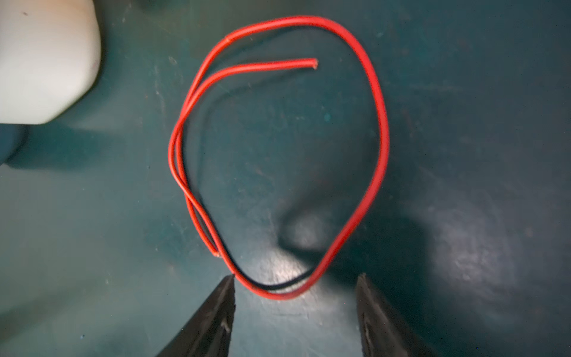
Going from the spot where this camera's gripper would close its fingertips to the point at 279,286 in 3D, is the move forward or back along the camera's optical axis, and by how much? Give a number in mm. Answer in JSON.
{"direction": "forward", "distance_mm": 21}

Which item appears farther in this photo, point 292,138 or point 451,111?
point 292,138

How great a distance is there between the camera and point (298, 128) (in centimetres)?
10.4

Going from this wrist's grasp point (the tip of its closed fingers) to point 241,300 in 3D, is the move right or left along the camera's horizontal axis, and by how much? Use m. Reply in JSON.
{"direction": "left", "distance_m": 0.033}

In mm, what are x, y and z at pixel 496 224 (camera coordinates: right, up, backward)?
(76, -19, -76)

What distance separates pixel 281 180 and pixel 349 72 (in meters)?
0.06

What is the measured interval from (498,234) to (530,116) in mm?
41

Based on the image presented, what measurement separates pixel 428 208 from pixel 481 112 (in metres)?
0.04

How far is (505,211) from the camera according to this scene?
0.245 feet

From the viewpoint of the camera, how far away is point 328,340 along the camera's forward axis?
0.348 ft

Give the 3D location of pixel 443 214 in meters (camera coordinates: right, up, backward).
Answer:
(0.060, -0.017, -0.082)

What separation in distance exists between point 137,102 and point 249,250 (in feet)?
0.45

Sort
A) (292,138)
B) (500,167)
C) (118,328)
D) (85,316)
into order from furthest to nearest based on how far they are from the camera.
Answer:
(85,316) > (118,328) > (292,138) > (500,167)

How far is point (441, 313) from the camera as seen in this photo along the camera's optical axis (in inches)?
3.34

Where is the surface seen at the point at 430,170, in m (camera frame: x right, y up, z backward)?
(0.056, 0.000, -0.083)

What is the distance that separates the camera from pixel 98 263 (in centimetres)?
19.1

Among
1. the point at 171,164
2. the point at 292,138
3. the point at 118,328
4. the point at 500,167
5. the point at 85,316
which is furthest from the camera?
the point at 85,316

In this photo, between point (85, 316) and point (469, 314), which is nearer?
point (469, 314)

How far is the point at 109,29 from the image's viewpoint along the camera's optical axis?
0.522ft

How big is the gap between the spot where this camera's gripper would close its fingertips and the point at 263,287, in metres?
0.03

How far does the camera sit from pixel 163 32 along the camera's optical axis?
13.7cm

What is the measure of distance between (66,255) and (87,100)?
162 millimetres

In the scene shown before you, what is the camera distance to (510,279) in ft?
0.25

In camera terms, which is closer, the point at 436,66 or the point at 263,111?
the point at 436,66

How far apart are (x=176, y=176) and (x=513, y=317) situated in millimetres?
180

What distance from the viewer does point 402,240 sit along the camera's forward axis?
89 millimetres

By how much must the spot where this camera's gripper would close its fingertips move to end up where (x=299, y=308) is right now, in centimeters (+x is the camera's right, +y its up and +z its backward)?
(0.3, -2.1, -1.7)
